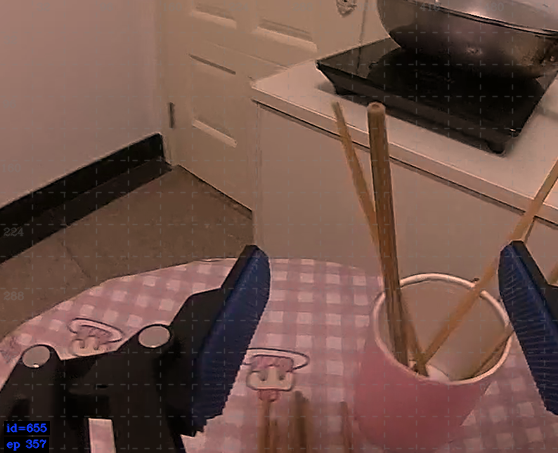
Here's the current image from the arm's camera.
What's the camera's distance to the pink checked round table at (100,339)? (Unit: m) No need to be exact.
0.34

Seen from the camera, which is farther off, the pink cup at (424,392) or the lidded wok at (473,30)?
lidded wok

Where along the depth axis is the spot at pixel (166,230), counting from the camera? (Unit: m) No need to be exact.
1.49

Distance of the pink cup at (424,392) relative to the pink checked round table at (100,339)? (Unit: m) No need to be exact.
0.26

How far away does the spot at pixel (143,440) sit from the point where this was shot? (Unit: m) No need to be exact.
0.06

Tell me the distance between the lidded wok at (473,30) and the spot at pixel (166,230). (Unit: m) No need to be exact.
1.25

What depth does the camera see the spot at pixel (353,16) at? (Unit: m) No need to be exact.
0.93

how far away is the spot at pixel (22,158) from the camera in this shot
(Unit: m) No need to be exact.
1.35

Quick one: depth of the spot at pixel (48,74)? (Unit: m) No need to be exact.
1.28

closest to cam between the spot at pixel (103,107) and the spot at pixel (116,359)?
spot at pixel (116,359)

